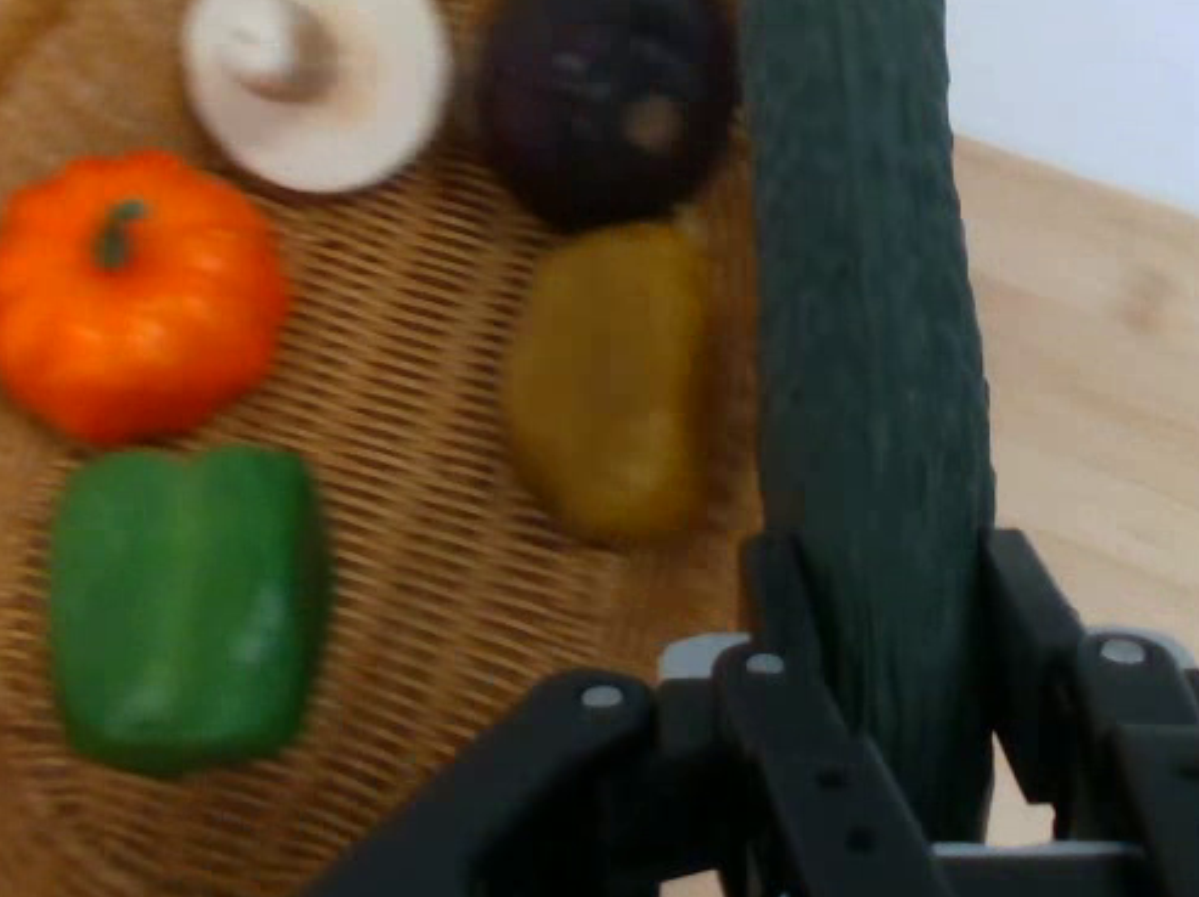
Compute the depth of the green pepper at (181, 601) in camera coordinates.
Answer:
The camera is 13.9 in from the green pepper at (181, 601).
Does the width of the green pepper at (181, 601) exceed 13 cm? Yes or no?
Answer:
No
